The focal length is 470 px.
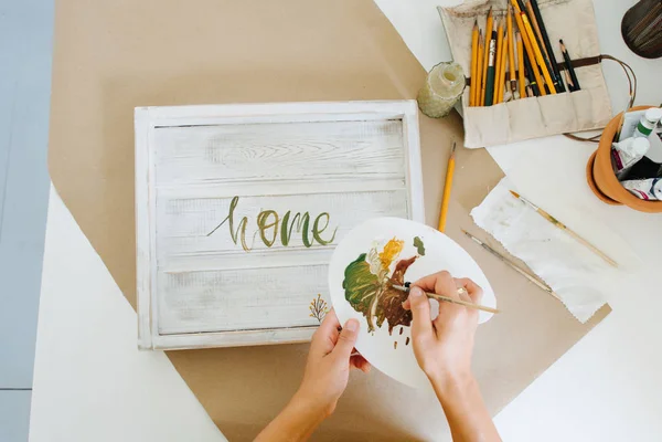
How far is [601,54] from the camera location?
0.84 m

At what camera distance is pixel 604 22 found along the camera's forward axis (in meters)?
0.86

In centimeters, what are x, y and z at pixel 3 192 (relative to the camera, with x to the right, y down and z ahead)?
(-58, -5, 84)

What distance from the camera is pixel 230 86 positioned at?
847 mm

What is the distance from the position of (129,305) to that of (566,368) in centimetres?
74

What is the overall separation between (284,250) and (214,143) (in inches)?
8.2

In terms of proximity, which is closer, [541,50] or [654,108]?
[654,108]

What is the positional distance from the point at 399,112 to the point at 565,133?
304 mm

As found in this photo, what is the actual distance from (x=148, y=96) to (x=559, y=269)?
2.55 ft

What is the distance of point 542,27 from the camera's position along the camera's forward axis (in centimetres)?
83

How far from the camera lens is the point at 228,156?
775 mm

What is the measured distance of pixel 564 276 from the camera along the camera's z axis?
31.9 inches

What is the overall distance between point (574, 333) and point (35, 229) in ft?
3.10

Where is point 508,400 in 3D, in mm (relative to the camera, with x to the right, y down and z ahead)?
(296, 299, 792)

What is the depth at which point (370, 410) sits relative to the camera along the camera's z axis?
0.79 metres

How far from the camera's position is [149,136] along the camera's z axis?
76cm

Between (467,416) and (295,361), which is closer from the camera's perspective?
(467,416)

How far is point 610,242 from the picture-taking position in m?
0.81

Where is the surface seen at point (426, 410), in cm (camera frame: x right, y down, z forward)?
(16, 32, 79)

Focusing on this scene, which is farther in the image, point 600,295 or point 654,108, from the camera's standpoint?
point 600,295

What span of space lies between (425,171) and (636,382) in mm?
501
